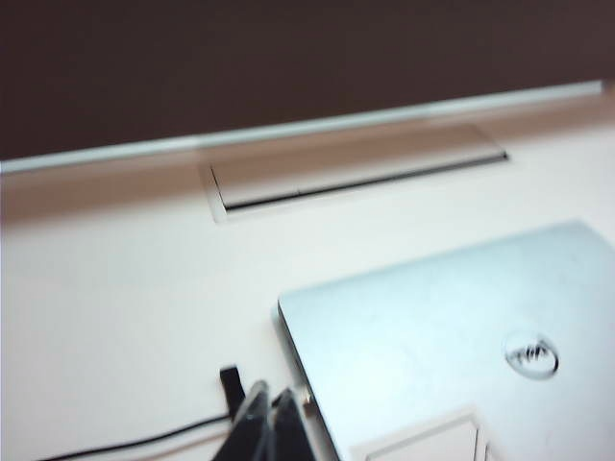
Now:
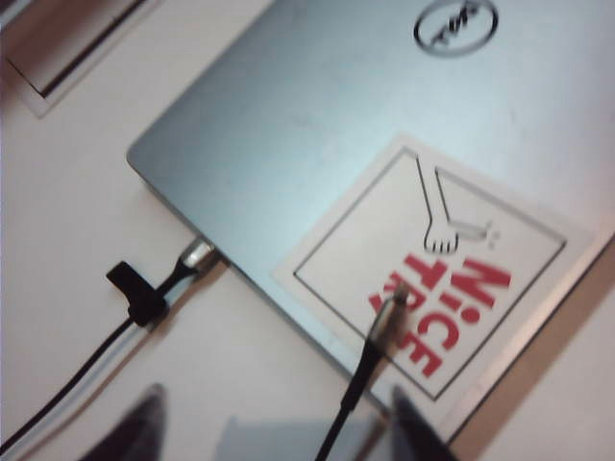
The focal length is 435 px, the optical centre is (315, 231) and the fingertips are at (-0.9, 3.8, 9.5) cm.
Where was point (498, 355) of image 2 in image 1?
out of view
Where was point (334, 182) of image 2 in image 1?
[416, 410]
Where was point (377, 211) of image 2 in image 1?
[438, 450]
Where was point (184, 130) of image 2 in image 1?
[325, 304]
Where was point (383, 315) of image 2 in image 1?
out of view
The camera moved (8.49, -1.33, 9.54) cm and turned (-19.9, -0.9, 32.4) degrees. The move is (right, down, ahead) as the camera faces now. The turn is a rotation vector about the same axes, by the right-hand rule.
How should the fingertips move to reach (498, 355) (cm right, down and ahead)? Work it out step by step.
In image 1: out of view, so can't triangulate
Estimated depth ≈ 15.1 cm
Right of the camera = (x - centre x) × depth / focal length = (498 - 315) × 15.1 / 435 = 6.4 cm
Down from the camera = (y - centre y) × depth / focal length = (355 - 231) × 15.1 / 435 = 4.3 cm
From the fingertips = (right, down, depth) - fingertips = (6.4, 4.3, 15.1) - (-0.9, 3.8, 9.5) = (7.3, 0.5, 5.6) cm
Between the fingers? no
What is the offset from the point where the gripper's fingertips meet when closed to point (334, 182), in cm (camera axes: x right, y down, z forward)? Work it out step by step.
In image 1: (416, 410)
Lens distortion: small
Corrected for the turn = (416, 410) rotated by (19.9, 0.9, -32.4) degrees = (453, 180)
Shift in x = 453 - 334 = 119 px
Pixels from centre = 453 - 315 = 138 px
Depth = (focal length × move right - pixels from centre × move ahead) / shift = (435 × 8.49 - 138 × 9.54) / 119 = (3693.15 - 1316.52) / 119 = 2376.63 / 119 = 20.0 cm
Right of the camera = (x - centre x) × depth / focal length = (334 - 315) × 20.0 / 435 = 0.9 cm
Down from the camera = (y - centre y) × depth / focal length = (182 - 231) × 20.0 / 435 = -2.3 cm
From the fingertips = (right, down, depth) - fingertips = (0.9, -2.3, 20.0) - (-0.9, 3.8, 9.5) = (1.8, -6.1, 10.5) cm
Between the fingers? no
